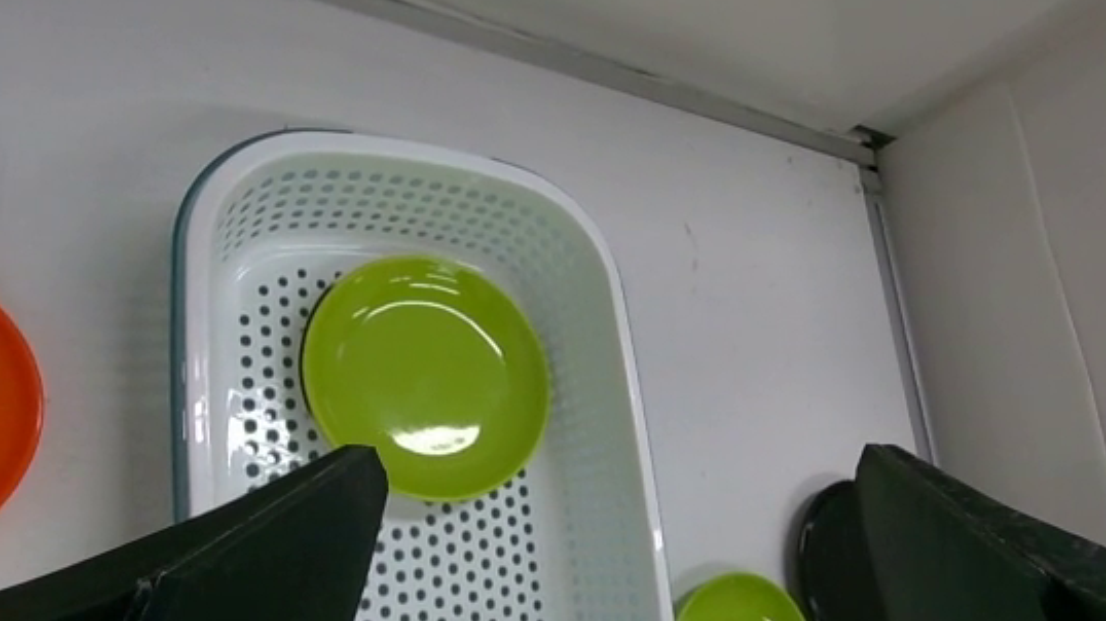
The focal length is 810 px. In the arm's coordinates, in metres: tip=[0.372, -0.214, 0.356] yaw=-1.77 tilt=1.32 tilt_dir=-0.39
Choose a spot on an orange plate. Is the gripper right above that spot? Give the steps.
Orange plate: at (15, 402)
Spot straight below the gripper: (237, 601)
Gap right in the picture ≈ -0.109 m
Gap up in the picture ≈ 0.082 m
Picture right, in the arm's axes = (cos(yaw), sin(yaw)) = (cos(-1.77), sin(-1.77)) = (-0.198, -0.980)
Picture up, in the arm's axes = (-sin(yaw), cos(yaw)) = (0.980, -0.198)
Move = gap right × picture right + gap up × picture up = -0.109 × (-0.198, -0.980) + 0.082 × (0.980, -0.198) = (0.102, 0.091) m
Target = tip + move = (0.372, -0.214) + (0.102, 0.091) = (0.474, -0.123) m
Length of the move = √(0.102² + 0.091²) = 0.137 m
Lined up (within 0.02 m)? 0.137 ≥ 0.02, so no
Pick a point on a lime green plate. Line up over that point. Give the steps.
Lime green plate: at (422, 360)
Spot straight below the gripper: (237, 601)
Gap right in the picture ≈ 0.075 m
Gap up in the picture ≈ 0.141 m
Picture right, in the arm's axes = (cos(yaw), sin(yaw)) = (cos(-1.77), sin(-1.77)) = (-0.198, -0.980)
Picture up, in the arm's axes = (-sin(yaw), cos(yaw)) = (0.980, -0.198)
Move = gap right × picture right + gap up × picture up = 0.075 × (-0.198, -0.980) + 0.141 × (0.980, -0.198) = (0.123, -0.101) m
Target = tip + move = (0.372, -0.214) + (0.123, -0.101) = (0.495, -0.315) m
Length of the move = √(0.123² + (-0.101)²) = 0.159 m
Lined up already (within 0.02 m)? 0.159 ≥ 0.02, so no
